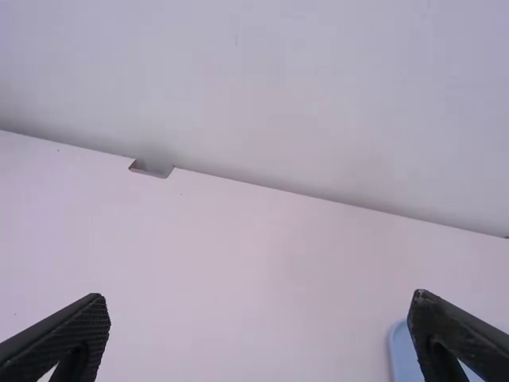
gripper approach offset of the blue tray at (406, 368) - 5 in
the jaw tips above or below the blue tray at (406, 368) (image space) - above
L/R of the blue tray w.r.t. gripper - right
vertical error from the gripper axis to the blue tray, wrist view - down by 8 in
